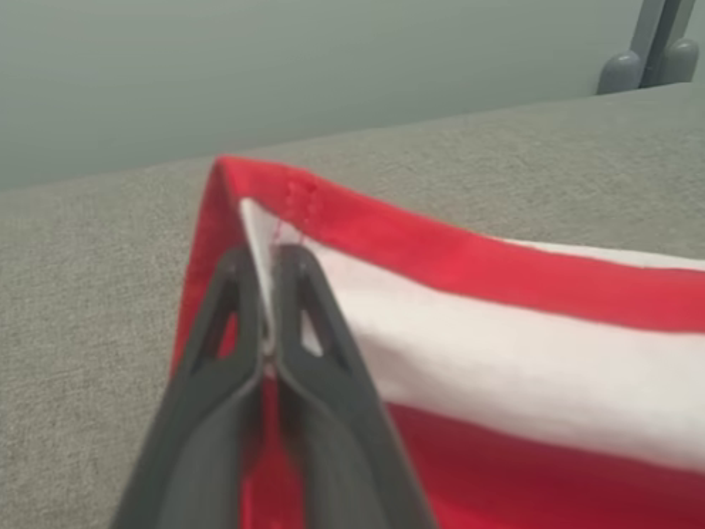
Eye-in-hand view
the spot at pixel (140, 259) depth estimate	0.257 metres
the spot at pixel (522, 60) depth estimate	0.653 metres
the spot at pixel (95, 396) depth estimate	0.209 metres
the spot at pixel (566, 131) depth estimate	0.340 metres
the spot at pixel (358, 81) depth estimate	0.600 metres
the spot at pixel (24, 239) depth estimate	0.266 metres
